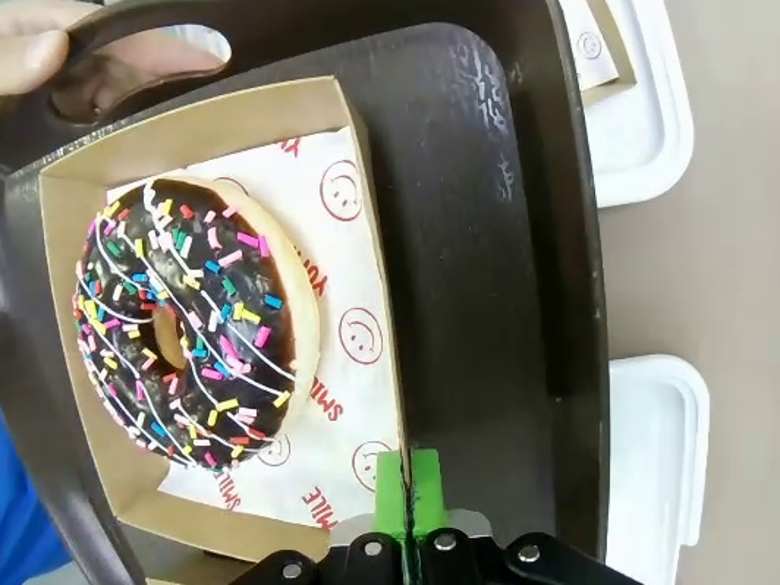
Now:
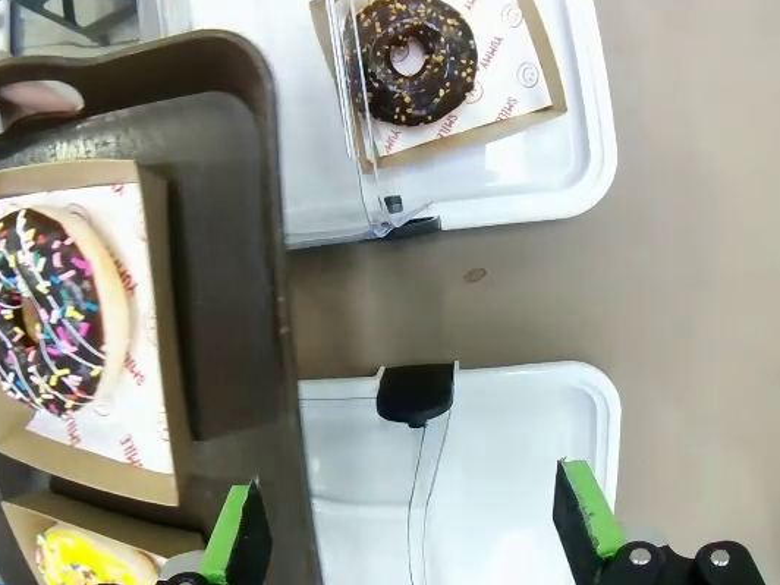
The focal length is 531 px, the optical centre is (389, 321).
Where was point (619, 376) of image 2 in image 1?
[705, 368]
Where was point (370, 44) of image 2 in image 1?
hidden
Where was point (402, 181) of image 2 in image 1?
hidden
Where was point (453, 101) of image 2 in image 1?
hidden
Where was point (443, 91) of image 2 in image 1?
hidden
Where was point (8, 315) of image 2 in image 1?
moved
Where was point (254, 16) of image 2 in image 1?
hidden
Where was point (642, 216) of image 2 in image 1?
[724, 192]
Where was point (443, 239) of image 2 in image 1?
hidden
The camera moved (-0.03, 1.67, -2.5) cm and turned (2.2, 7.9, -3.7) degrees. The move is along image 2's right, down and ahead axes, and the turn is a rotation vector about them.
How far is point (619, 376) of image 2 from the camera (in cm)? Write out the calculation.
Same point in image 1: (705, 368)
Lens distortion: too large to triangulate
Depth by eye ≈ 39.5 cm
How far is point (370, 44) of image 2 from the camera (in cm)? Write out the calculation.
Same point in image 1: hidden, so can't triangulate
Depth by eye ≈ 31.8 cm
